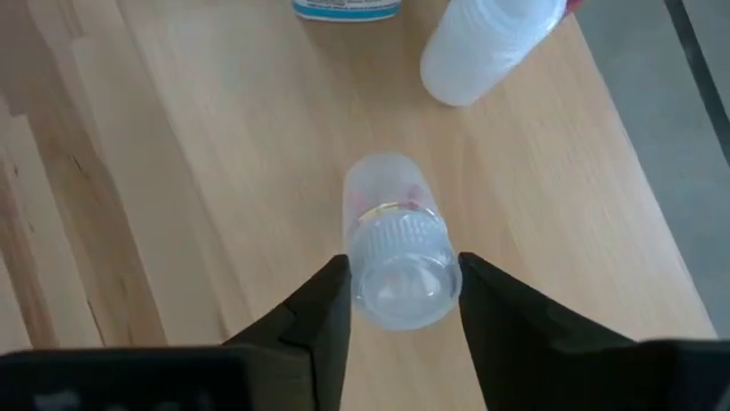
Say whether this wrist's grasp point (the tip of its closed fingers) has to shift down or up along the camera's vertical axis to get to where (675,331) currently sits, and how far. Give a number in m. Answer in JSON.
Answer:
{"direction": "down", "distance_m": 0.039}

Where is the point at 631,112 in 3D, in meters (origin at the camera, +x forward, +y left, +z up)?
(1.146, -0.819, 0.290)

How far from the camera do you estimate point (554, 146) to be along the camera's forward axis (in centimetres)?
16.2

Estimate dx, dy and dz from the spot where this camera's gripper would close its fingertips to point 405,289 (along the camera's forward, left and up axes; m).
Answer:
(-0.013, 0.002, -0.004)

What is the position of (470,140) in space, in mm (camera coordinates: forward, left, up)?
(157, -43, 27)

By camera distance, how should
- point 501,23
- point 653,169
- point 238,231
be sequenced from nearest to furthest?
point 501,23
point 238,231
point 653,169

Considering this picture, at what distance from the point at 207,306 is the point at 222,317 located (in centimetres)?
1.5

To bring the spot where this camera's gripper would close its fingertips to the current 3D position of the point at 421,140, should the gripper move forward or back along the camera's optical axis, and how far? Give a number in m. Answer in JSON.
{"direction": "forward", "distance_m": 0.046}

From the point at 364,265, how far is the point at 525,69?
12.3cm

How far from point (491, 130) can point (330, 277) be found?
10.7 centimetres

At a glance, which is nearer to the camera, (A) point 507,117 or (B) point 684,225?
(A) point 507,117

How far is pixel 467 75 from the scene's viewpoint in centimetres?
13.4

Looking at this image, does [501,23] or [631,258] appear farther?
[631,258]

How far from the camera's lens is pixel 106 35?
0.934 ft

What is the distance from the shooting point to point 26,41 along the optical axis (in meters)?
0.277

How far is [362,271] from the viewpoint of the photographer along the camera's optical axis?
0.315ft

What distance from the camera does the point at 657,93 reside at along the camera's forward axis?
45.61 inches

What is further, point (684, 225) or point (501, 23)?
point (684, 225)

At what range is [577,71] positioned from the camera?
6.51 inches

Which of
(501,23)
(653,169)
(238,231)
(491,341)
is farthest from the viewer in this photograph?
(653,169)

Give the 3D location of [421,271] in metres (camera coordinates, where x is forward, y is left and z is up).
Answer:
(0.095, -0.013, -0.017)

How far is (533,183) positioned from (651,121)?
131.3 cm

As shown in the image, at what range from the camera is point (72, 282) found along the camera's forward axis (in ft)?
0.886

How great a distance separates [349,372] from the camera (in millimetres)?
145

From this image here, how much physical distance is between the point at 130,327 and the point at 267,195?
0.691 ft

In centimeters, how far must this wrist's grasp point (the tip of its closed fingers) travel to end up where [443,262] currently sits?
1.6

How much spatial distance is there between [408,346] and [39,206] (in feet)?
0.969
